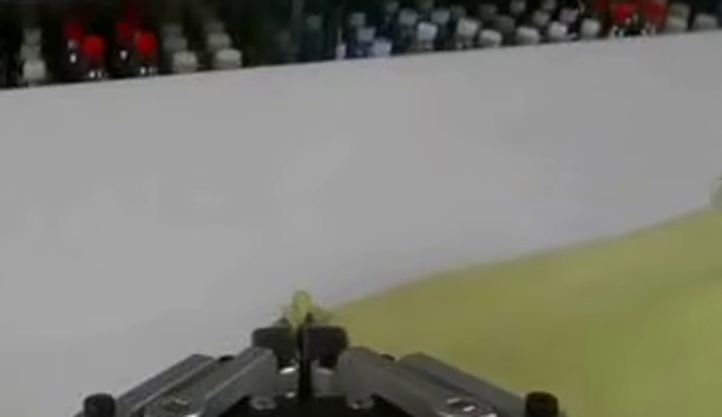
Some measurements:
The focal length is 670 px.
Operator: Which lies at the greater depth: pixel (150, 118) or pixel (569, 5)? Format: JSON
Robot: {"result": "pixel (569, 5)"}
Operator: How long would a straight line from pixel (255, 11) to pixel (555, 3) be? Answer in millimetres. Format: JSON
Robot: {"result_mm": 666}
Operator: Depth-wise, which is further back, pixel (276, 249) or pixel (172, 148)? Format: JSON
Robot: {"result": "pixel (172, 148)"}
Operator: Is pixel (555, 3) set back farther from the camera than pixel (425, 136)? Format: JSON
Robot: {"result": true}
